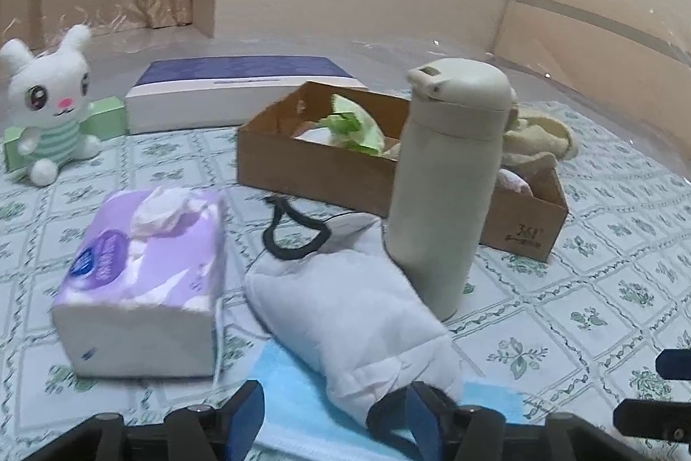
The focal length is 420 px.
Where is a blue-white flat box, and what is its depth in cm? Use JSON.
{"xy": [241, 93], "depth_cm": 53.6}
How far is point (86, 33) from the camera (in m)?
0.38
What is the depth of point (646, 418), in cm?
14.3
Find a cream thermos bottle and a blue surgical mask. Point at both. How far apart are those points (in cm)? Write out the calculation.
Cream thermos bottle: at (447, 177), depth ≈ 23.7 cm
Blue surgical mask: at (342, 427), depth ≈ 23.2 cm
Difference in the image plane ≈ 15.7 cm
Depth difference = 23.7 - 23.2 = 0.5 cm
Total distance = sqrt(difference in the image plane^2 + depth difference^2) = sqrt(15.7^2 + 0.5^2) = 15.7 cm
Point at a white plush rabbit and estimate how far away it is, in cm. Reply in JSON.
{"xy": [51, 110], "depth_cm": 36.9}
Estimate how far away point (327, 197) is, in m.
0.41
